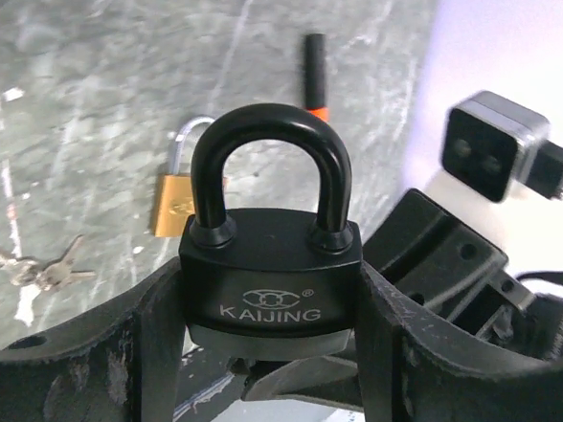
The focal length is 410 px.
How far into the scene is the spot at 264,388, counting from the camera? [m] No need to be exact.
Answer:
approx. 0.16m
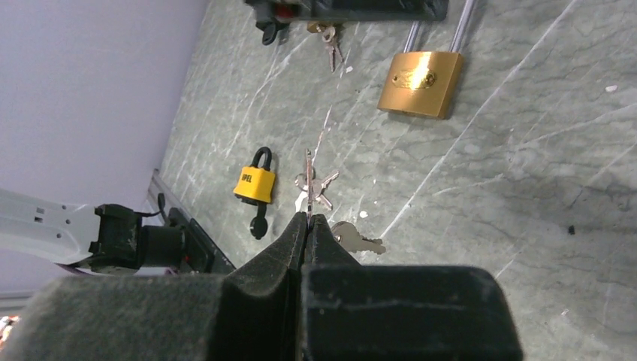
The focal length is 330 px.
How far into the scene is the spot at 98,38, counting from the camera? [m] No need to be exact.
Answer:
approx. 0.61m
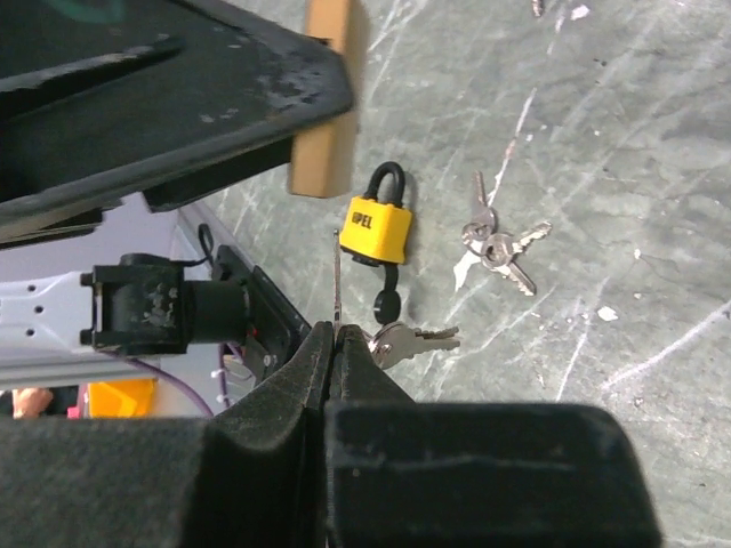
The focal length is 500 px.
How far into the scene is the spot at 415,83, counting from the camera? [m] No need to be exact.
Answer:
approx. 0.32m
